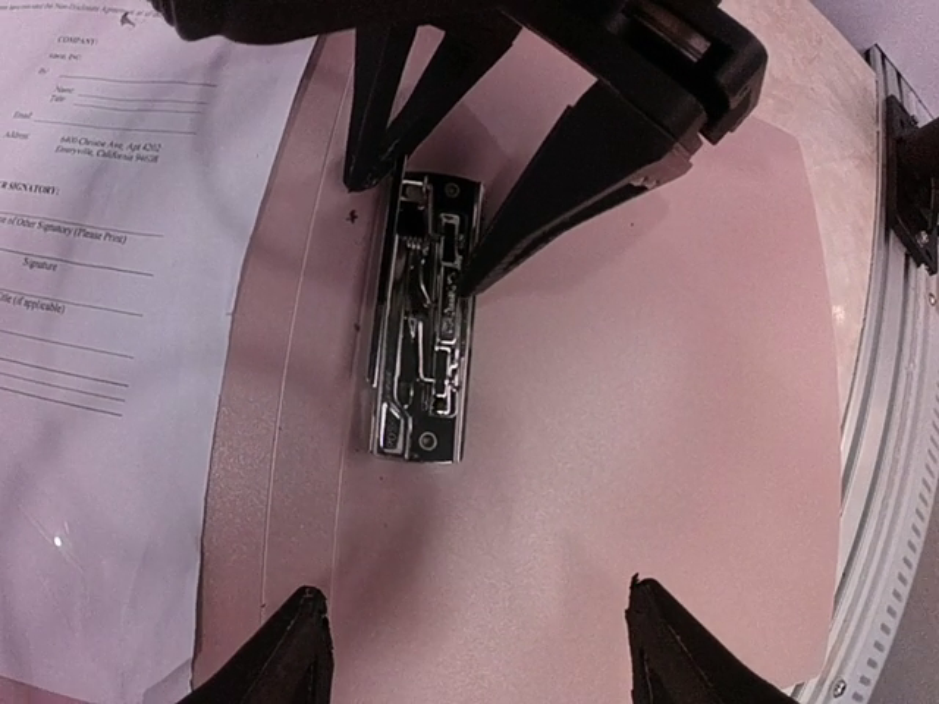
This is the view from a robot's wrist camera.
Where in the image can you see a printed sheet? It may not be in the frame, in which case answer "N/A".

(103, 294)

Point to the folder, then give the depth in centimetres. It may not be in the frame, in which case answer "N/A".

(631, 470), 17.7 centimetres

